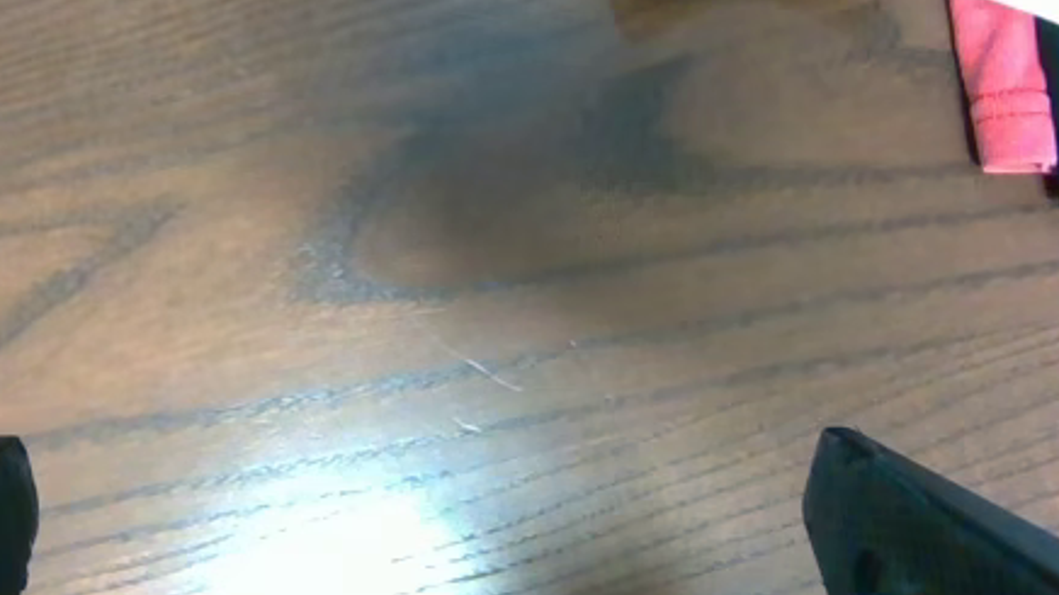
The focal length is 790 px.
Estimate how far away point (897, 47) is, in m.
0.22
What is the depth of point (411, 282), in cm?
22.8
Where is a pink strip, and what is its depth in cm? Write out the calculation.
Location: (1009, 83)
Endpoints: (990, 1), (1019, 174)
Size in pixels = sqrt((1019 - 990)**2 + (174 - 1)**2) = 175 px
Real size ~ 4.7 cm
Depth = focal length * real size / size in pixels = 790 * 4.7 / 175 = 21.2 cm
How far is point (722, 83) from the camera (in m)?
0.22
